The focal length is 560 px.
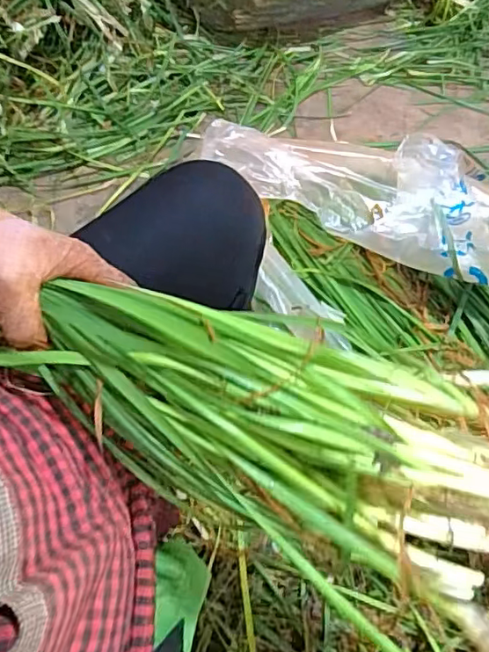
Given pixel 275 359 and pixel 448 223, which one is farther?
pixel 448 223

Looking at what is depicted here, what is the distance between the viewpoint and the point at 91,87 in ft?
3.587

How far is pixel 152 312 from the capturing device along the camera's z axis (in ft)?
1.195

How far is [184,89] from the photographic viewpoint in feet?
3.693

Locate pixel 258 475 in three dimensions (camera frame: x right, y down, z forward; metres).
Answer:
(0.009, 0.084, 0.351)

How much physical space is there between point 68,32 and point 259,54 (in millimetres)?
402

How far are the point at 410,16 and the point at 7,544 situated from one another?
1359mm

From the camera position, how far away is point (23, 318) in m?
0.374

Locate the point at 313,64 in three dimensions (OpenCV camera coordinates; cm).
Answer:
(15.4, -58.7, 116.0)

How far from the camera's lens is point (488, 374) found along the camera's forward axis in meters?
0.410

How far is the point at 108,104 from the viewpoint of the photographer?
43.44 inches

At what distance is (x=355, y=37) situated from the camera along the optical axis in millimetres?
1218

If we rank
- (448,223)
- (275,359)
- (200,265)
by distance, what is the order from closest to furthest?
(275,359) < (200,265) < (448,223)

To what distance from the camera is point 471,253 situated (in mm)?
601

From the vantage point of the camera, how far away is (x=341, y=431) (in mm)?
338

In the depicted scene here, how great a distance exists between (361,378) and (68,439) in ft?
0.690

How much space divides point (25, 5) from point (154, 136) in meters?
0.342

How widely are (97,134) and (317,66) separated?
50.1 centimetres

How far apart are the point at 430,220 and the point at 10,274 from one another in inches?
18.71

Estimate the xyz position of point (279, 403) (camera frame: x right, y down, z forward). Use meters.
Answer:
(0.022, 0.043, 0.349)

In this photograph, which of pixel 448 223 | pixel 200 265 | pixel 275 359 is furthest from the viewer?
pixel 448 223

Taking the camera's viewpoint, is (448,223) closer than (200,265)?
No
